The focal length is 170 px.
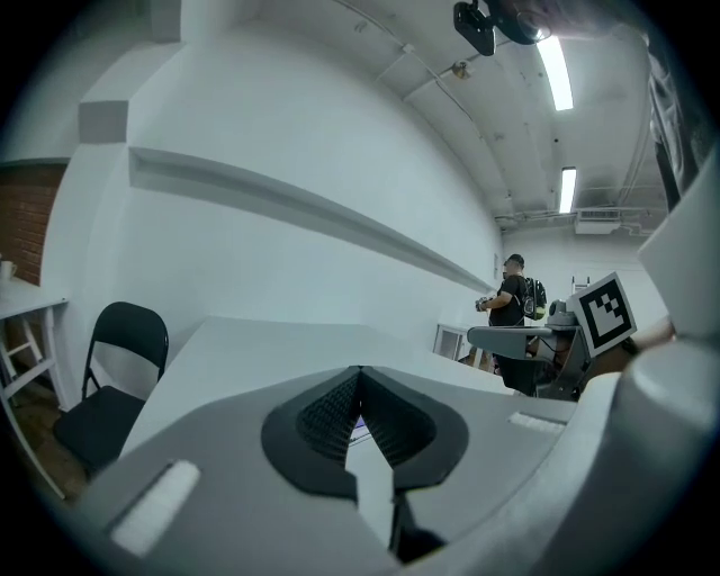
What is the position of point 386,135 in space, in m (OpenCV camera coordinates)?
(0.216, -1.180, 1.083)

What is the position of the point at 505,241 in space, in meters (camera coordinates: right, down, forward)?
(3.585, -1.043, 3.329)

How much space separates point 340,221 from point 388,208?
0.352m

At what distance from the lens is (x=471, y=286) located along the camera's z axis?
2.397 meters

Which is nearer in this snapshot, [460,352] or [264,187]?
[264,187]

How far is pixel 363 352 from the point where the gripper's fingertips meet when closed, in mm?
597

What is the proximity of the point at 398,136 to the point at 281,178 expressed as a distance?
1.139 m

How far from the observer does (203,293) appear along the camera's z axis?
65.5 cm

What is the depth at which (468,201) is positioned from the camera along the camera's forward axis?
2.014m

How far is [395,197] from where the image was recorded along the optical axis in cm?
115.2

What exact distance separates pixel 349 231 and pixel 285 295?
58.0 centimetres

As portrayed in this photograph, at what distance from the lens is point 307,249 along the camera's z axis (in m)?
0.954

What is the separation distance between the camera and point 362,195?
38.72 inches

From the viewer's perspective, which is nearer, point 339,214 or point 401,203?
point 339,214

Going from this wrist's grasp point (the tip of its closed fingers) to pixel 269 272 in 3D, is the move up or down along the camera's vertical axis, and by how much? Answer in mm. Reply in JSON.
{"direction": "up", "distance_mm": 112}

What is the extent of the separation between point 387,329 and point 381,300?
255mm

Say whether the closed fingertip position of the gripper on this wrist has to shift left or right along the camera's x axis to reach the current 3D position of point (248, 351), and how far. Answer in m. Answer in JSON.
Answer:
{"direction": "left", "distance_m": 0.365}

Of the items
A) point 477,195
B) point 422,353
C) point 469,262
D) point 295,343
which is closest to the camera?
point 295,343

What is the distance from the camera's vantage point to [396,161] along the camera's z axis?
1150 millimetres

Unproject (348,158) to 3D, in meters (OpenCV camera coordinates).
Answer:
(-0.068, -0.780, 0.907)

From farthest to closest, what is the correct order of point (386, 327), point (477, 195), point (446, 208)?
point (477, 195), point (446, 208), point (386, 327)

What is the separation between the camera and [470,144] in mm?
1589

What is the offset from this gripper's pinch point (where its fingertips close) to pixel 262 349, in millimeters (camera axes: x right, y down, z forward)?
(-336, 170, 400)

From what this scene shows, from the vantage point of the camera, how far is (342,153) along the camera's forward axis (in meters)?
0.881

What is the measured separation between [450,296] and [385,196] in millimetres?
1510

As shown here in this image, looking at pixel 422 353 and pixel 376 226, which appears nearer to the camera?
pixel 422 353

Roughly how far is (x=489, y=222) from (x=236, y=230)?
12.635 feet
